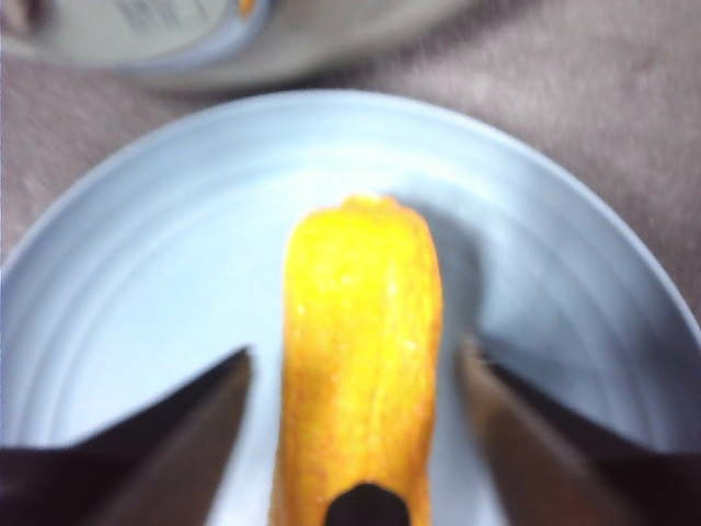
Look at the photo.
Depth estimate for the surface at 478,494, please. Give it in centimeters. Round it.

~13 centimeters

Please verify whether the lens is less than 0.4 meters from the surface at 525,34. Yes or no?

yes

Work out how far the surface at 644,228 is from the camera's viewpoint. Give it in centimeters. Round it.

~14 centimeters

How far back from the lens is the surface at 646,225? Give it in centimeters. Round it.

~14 centimeters

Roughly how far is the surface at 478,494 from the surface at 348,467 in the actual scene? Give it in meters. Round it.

~0.04 meters

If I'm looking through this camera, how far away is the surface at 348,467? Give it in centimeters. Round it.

~10 centimeters

